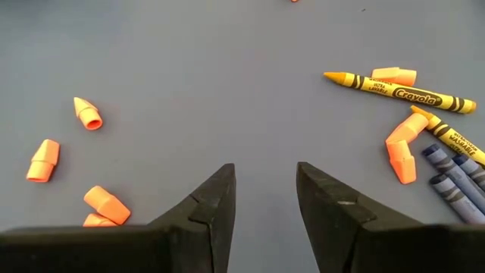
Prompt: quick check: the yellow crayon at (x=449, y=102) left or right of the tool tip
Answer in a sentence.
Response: Relative to my fingers, the yellow crayon at (x=449, y=102) is on my right.

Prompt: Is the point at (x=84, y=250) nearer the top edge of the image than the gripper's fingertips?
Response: No.

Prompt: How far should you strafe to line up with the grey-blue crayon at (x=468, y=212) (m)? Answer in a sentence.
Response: Seen from the wrist camera, the grey-blue crayon at (x=468, y=212) is offset from the fingertips by 0.111m to the right.

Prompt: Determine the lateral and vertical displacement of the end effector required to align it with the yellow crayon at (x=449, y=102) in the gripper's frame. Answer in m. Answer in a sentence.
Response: The sideways and vertical offset from the gripper's axis to the yellow crayon at (x=449, y=102) is 0.119m to the right and 0.021m up.

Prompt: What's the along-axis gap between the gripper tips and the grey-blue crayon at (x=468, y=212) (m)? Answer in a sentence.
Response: In the pointing direction, the distance still to close between the jaws and the grey-blue crayon at (x=468, y=212) is 0.013m.

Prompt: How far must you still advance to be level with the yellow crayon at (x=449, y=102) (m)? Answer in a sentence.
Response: Counting only the direction the gripper points, the yellow crayon at (x=449, y=102) is ahead of the jaw tips by 0.055m.

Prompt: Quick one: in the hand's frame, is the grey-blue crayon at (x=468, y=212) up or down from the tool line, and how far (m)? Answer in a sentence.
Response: The up/down offset of the grey-blue crayon at (x=468, y=212) from the tool axis, in the end effector's frame, is 0.029m down.

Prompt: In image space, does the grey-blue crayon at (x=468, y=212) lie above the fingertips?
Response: No.

